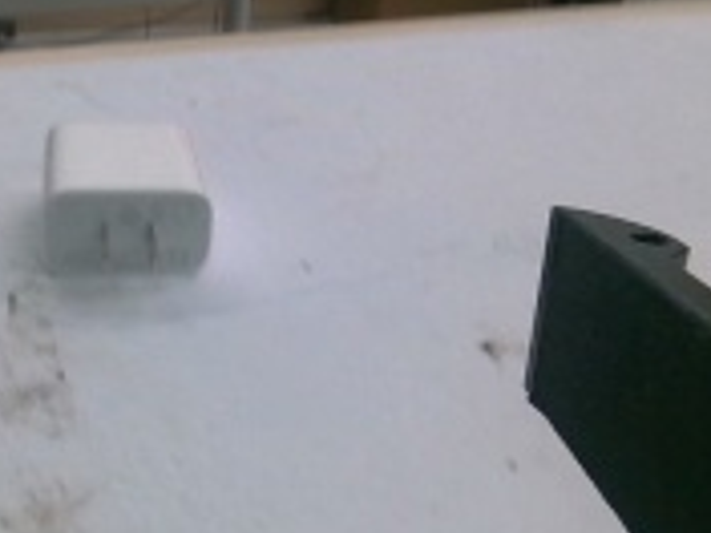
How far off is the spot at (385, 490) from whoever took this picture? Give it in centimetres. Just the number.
19.2
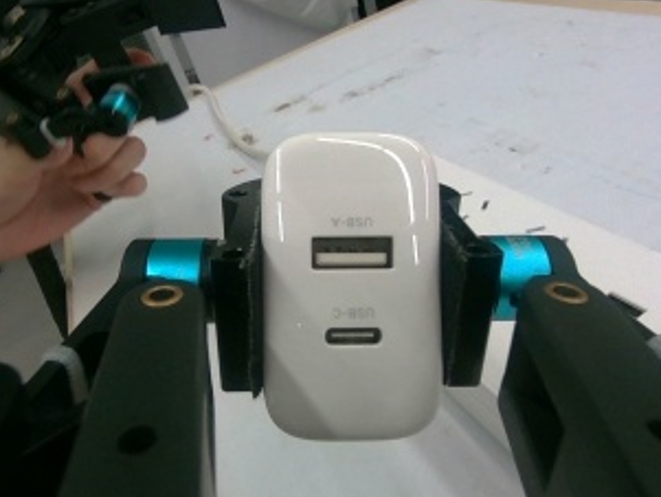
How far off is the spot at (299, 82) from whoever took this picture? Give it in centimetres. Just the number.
51.4
